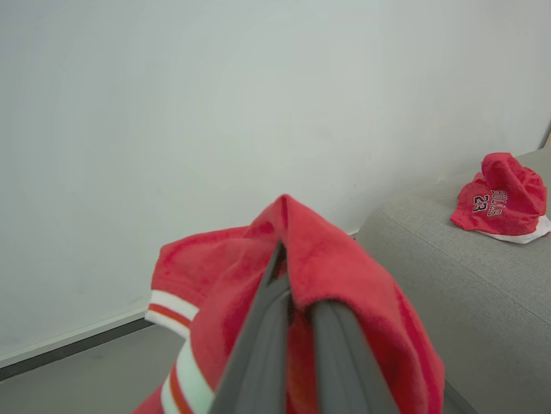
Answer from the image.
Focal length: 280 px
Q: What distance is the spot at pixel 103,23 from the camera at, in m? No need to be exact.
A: ~0.47 metres.
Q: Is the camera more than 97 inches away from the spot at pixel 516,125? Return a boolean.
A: False
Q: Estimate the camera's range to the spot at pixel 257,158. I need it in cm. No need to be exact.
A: ~69 centimetres.
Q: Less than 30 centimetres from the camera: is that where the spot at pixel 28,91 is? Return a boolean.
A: False
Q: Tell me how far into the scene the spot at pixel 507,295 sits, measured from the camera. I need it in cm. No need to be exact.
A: ~40 centimetres.
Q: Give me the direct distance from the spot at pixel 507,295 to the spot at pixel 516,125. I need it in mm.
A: ~1132 millimetres.
